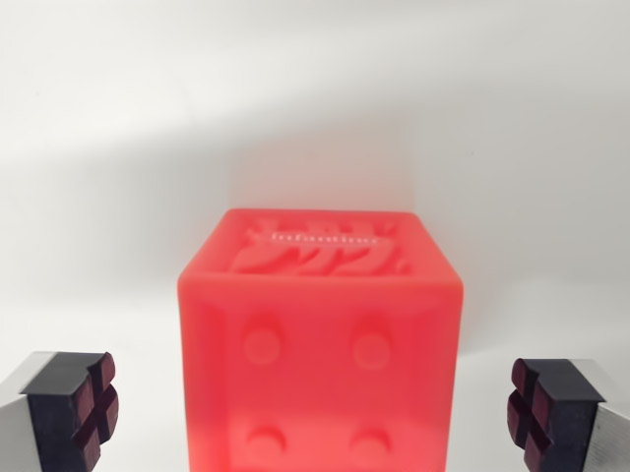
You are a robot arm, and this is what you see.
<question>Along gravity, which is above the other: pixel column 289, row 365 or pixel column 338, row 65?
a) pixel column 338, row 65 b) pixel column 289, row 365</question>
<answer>b) pixel column 289, row 365</answer>
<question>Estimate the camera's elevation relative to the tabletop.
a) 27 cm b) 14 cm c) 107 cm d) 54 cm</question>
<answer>b) 14 cm</answer>
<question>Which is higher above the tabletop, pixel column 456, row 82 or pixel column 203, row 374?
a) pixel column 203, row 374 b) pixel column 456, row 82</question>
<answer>a) pixel column 203, row 374</answer>
